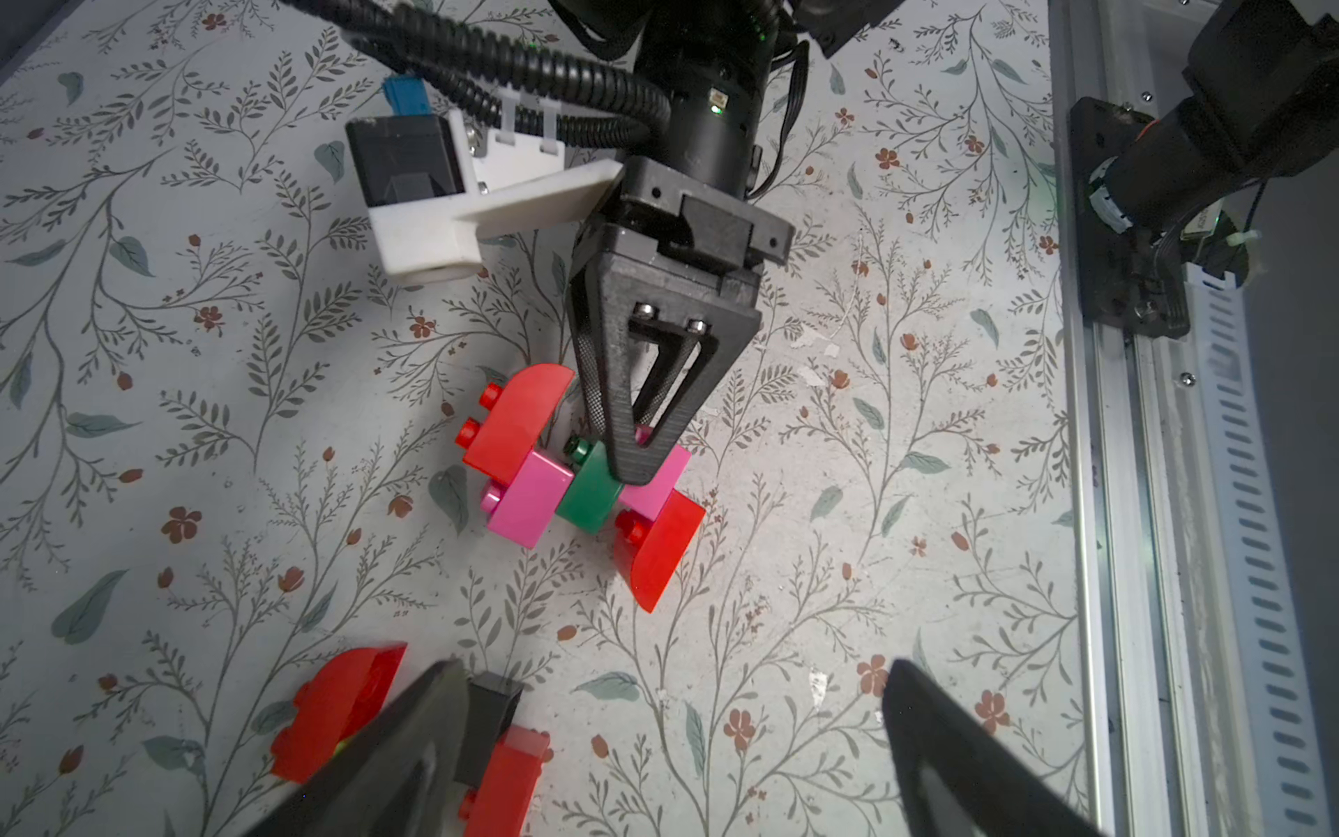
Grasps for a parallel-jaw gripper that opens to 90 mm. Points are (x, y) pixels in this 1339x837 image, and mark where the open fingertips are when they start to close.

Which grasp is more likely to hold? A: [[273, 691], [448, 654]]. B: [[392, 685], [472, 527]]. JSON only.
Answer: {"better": "A", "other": "finger_hits_object"}

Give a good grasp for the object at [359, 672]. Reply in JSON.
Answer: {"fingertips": [[300, 678], [401, 714]]}

